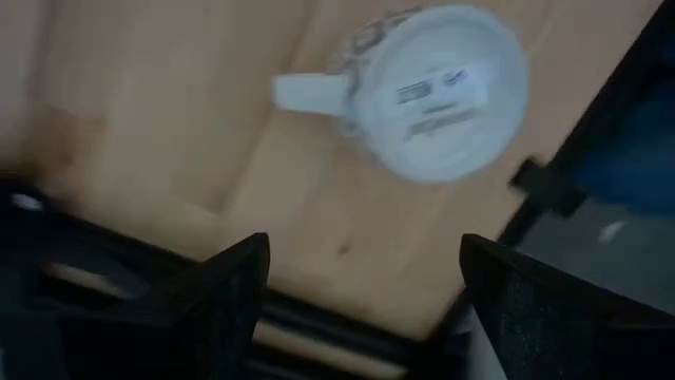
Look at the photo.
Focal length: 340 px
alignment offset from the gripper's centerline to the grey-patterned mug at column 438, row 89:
2.7 cm to the right; 4.8 cm up
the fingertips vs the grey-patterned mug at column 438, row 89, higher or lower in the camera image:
lower
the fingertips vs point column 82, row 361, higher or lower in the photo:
higher
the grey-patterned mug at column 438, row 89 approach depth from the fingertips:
3.7 cm
